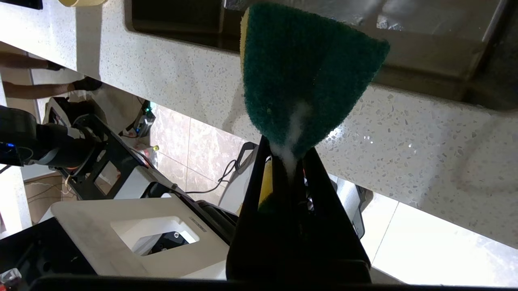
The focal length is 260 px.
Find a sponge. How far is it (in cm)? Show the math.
Location: (312, 61)
Opposite edges: (270, 144), (322, 17)
Span in pixels = sqrt((322 - 270)^2 + (144 - 17)^2) = 137 px
Physical span ≈ 4.8 cm
Distance from the camera = focal length * physical span / span in pixels = 260 * 4.8 / 137 = 9.1 cm
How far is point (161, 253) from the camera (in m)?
0.323
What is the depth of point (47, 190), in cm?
226.0
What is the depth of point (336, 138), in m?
0.273
